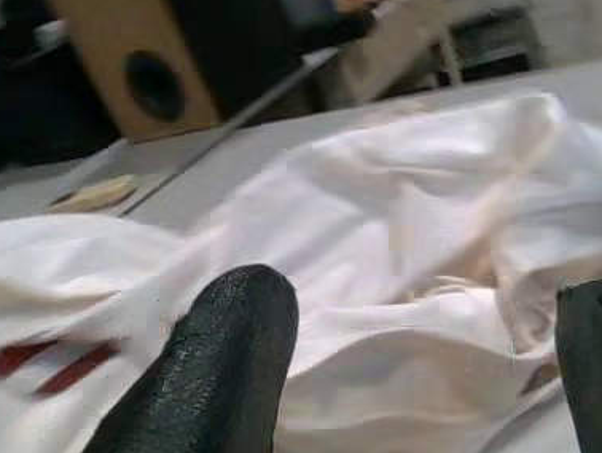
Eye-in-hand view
Range to the spot at (494, 233), in m?
I'd say 0.172m.
Is the separation between the spot at (215, 139) and the camera under 0.6m?
No
Tell me how far into the scene the spot at (163, 26) sits, measured from the camera. (in m)
Around 0.948m.
How far is the spot at (215, 139) to the spot at (526, 397), in m?
Approximately 0.834m.
Compared to the spot at (204, 324), how much farther from the lens is the spot at (220, 101), in m?
Approximately 0.933m.
